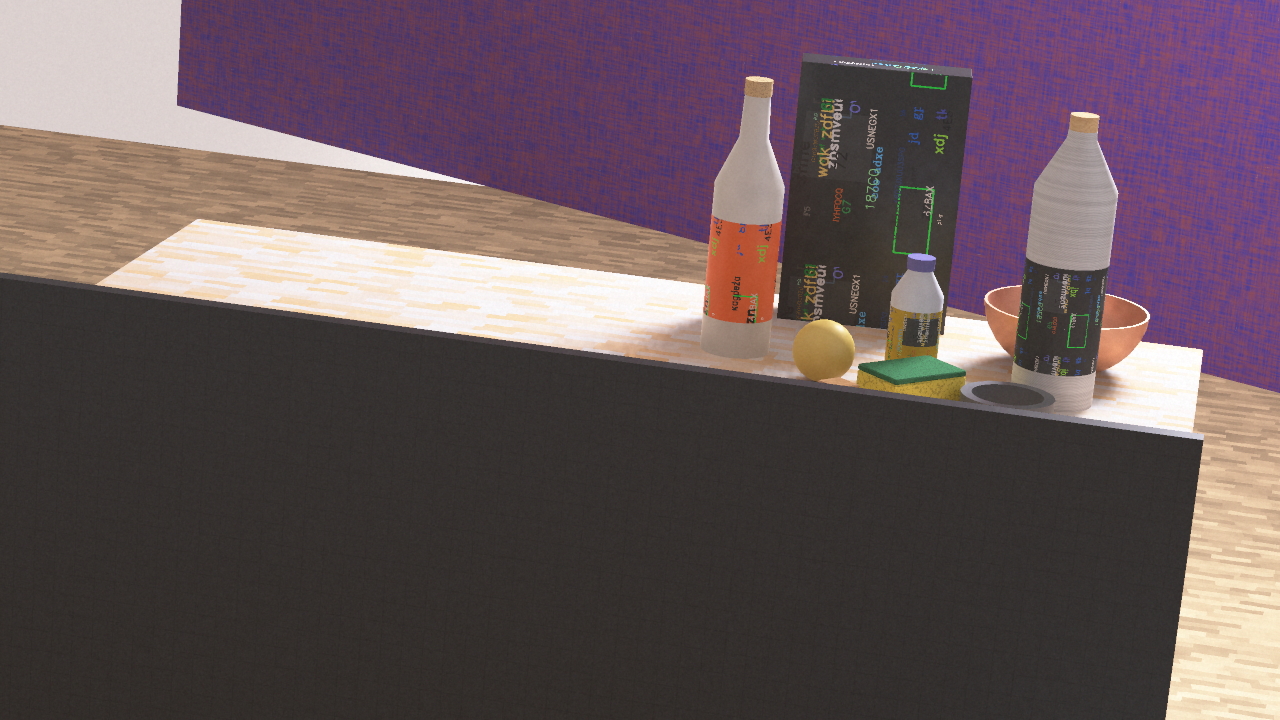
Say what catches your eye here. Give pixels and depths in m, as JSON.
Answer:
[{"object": "box", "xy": [870, 184], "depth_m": 3.629}, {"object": "sponge", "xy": [913, 377], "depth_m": 3.345}]

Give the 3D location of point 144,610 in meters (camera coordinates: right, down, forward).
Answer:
(-0.492, 0.249, 3.203)

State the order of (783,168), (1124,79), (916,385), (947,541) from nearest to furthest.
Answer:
(947,541), (916,385), (1124,79), (783,168)

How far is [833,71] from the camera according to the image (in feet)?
11.805

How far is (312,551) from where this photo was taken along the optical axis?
10.336 ft

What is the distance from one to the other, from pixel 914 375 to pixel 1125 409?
0.817ft

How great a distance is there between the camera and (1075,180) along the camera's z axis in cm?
334.4

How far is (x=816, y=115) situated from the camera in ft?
11.854

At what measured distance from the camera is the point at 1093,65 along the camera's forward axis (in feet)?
23.489

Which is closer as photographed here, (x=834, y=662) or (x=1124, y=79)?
(x=834, y=662)

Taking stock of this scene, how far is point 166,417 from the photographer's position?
123.83 inches

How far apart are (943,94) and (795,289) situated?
0.915 ft

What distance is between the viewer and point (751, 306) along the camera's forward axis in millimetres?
3488

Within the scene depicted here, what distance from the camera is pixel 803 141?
362.2cm

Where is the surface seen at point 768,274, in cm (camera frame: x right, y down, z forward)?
(13.9, -9.2, 348.9)

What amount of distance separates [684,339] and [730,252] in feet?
0.446

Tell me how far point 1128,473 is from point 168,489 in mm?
933

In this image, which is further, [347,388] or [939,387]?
[939,387]
